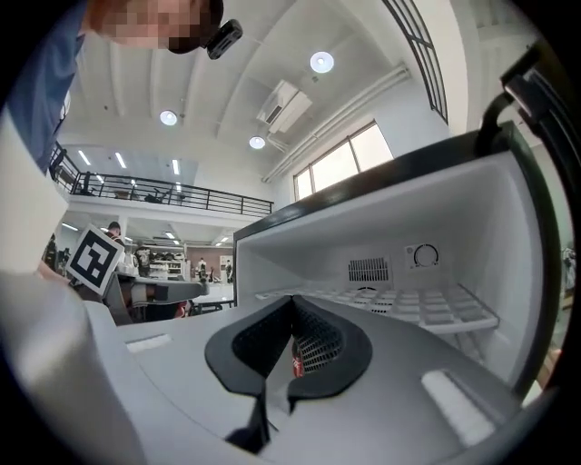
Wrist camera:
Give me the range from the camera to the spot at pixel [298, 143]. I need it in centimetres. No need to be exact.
approx. 398 centimetres

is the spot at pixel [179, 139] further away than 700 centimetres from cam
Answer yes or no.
no

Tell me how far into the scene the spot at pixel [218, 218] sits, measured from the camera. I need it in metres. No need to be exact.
approx. 4.11 metres

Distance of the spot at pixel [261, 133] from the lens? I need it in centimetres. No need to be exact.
approx. 415 centimetres

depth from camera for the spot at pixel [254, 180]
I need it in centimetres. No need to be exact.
approx. 511 centimetres

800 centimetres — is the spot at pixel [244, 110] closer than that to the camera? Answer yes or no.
yes

